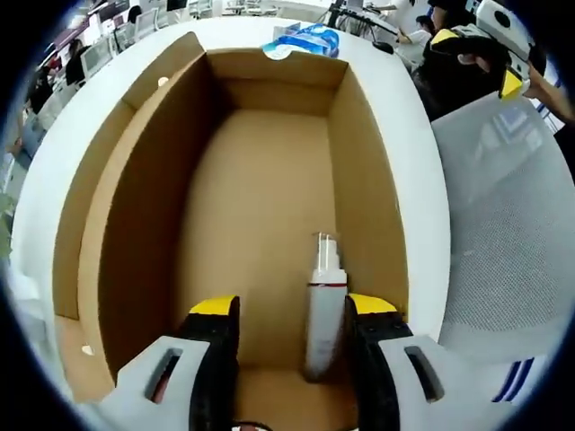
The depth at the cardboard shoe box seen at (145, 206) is 10 cm.
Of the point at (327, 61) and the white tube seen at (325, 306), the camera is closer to the white tube seen at (325, 306).
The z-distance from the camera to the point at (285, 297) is 15 cm.
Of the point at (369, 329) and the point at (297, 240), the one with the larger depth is the point at (297, 240).
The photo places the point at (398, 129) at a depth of 25 cm.
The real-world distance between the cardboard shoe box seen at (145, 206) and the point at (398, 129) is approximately 34 cm.
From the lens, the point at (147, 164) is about 10 cm away.
